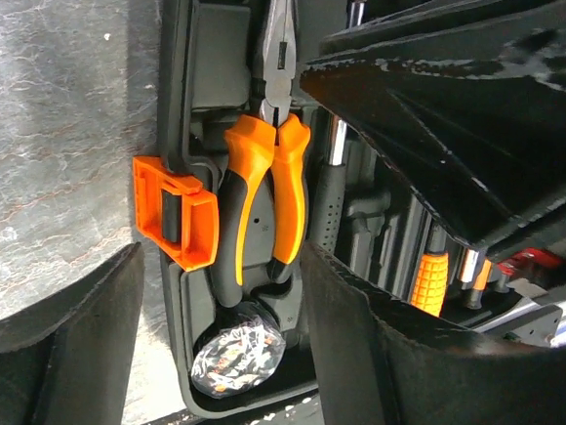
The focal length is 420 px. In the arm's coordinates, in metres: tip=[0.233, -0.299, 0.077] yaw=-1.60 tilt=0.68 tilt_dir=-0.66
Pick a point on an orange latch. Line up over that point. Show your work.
Orange latch: at (156, 183)
Going straight down, the gripper lands at: (199, 231)
Gap right in the image ≈ -0.008 m
Gap up in the image ≈ 0.014 m
Image right, in the arm's axes = (cos(yaw), sin(yaw)) = (cos(-1.60), sin(-1.60)) = (-0.029, -1.000)
Image up, in the arm's axes = (-sin(yaw), cos(yaw)) = (1.000, -0.029)
Move = gap right · image right + gap up · image up = -0.008 · (-0.029, -1.000) + 0.014 · (1.000, -0.029) = (0.014, 0.008) m
Target = tip + move = (0.233, -0.299) + (0.014, 0.008) = (0.247, -0.291) m
Distance to move = √(0.014² + 0.008²) = 0.016 m
Already lined up (within 0.02 m)? 0.016 < 0.02, so yes
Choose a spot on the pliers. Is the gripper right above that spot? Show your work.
Pliers: at (268, 137)
Going straight down, the gripper lands at: (199, 231)
Gap right in the image ≈ 0.035 m
Gap up in the image ≈ 0.033 m
Image right, in the arm's axes = (cos(yaw), sin(yaw)) = (cos(-1.60), sin(-1.60)) = (-0.029, -1.000)
Image up, in the arm's axes = (-sin(yaw), cos(yaw)) = (1.000, -0.029)
Move = gap right · image right + gap up · image up = 0.035 · (-0.029, -1.000) + 0.033 · (1.000, -0.029) = (0.032, -0.036) m
Target = tip + move = (0.233, -0.299) + (0.032, -0.036) = (0.265, -0.335) m
Distance to move = √(0.032² + (-0.036)²) = 0.048 m
Lined up (within 0.02 m)? 0.048 ≥ 0.02, so no
